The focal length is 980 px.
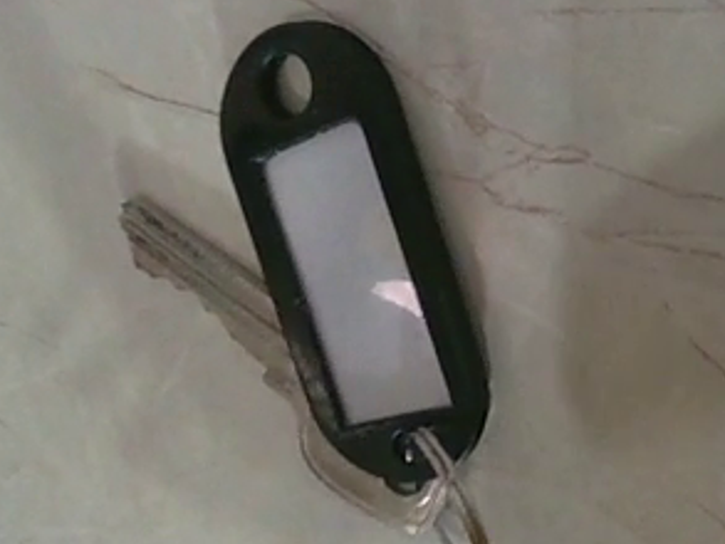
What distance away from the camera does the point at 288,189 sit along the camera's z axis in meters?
0.105

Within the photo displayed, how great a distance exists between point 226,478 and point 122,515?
0.025 metres

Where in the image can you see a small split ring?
(461, 527)

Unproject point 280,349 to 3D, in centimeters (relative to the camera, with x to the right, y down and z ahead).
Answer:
(-0.9, 0.9, 11.2)

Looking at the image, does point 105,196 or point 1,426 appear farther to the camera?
point 1,426

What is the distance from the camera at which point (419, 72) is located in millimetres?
93

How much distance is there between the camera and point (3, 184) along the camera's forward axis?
136 mm

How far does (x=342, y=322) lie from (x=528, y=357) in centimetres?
2.1

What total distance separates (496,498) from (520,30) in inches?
1.86

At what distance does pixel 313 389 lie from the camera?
0.106m

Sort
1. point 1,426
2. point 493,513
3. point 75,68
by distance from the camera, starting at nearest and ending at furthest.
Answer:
point 493,513, point 75,68, point 1,426

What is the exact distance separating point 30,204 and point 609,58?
8.4 cm

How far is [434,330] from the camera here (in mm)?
96

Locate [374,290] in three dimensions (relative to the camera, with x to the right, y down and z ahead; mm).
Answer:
(1, 2, 101)

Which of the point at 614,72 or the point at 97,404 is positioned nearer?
the point at 614,72

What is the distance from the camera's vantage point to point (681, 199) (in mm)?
81

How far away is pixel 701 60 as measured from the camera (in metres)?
0.077

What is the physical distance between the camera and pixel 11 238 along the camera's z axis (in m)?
0.139

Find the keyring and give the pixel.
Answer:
[352, 268]
